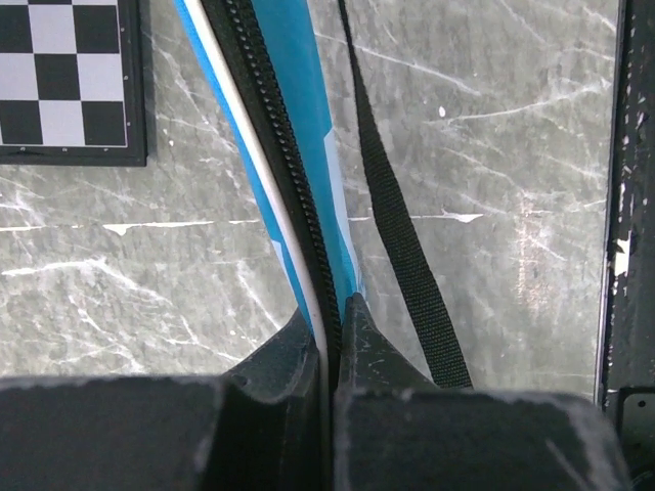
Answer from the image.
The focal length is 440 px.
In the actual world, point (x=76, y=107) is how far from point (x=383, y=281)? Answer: 28.8 cm
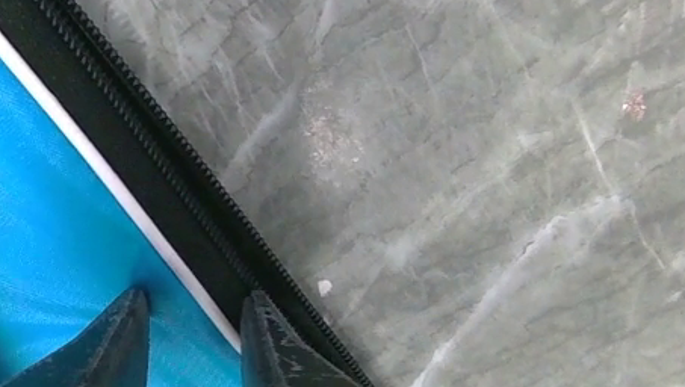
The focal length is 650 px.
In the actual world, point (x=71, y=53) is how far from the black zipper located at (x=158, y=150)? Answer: 2.5 cm
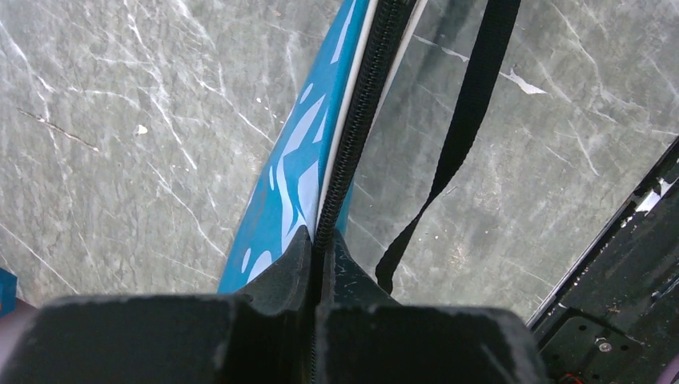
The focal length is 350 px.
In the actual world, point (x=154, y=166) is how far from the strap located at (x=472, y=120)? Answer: 31.9 cm
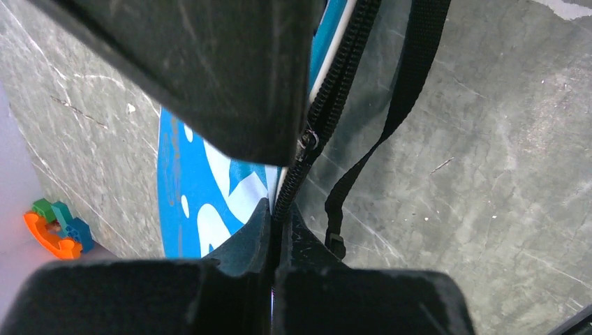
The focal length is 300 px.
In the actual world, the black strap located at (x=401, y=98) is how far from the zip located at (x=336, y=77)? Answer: 12.0 cm
